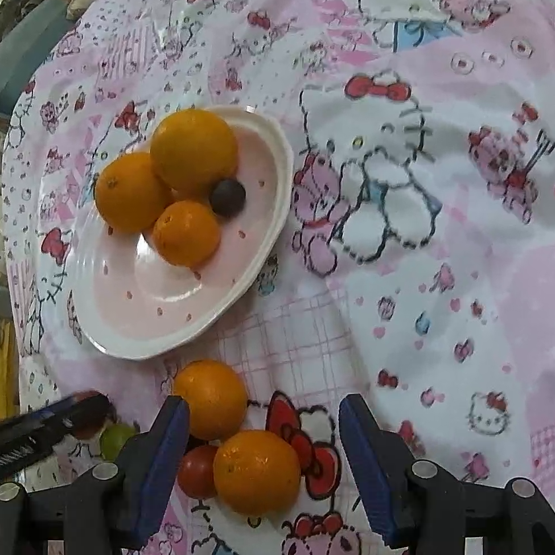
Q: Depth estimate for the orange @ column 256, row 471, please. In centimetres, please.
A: Depth: 14.6 centimetres.
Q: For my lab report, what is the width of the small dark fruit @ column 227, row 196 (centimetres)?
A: It measures about 2.6 centimetres.
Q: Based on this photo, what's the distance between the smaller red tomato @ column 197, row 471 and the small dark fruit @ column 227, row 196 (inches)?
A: Around 6.5 inches.
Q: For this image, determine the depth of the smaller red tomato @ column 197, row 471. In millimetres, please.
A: That's 173 millimetres.
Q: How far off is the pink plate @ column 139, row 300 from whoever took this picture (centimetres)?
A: I'd estimate 24.8 centimetres.
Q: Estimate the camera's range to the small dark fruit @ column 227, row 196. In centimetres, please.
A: I'd estimate 21.6 centimetres.
